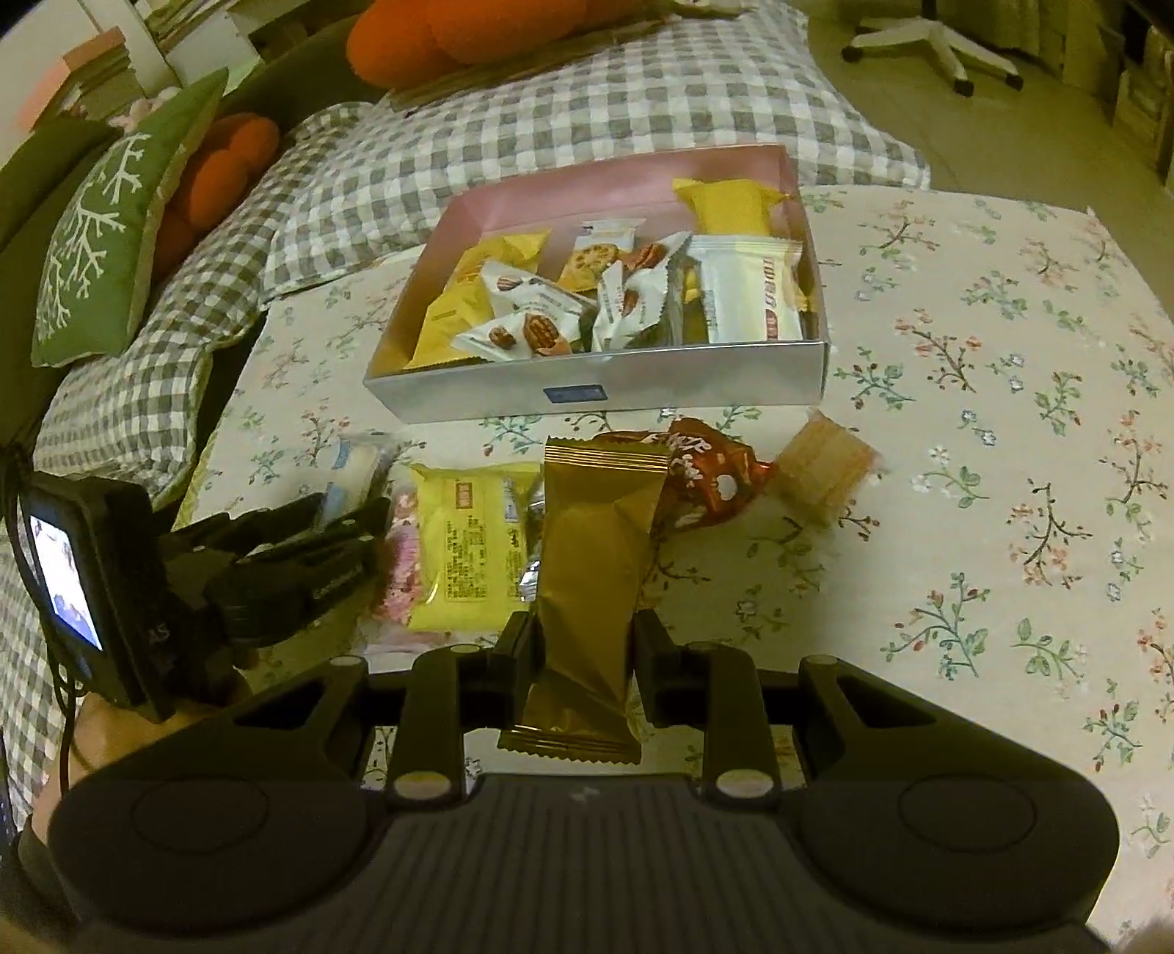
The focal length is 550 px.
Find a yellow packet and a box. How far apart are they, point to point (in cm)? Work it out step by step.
Yellow packet: at (470, 511), depth: about 23.1 cm
Box: at (633, 187), depth: about 34.5 cm
Gap in the image plane: about 24.4 cm
Depth gap = 34.5 - 23.1 = 11.4 cm
Distance = sqrt(gap in the image plane^2 + depth gap^2) = sqrt(24.4^2 + 11.4^2) = 26.9 cm
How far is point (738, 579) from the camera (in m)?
0.22
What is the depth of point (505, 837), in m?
0.05
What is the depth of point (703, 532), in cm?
23.5
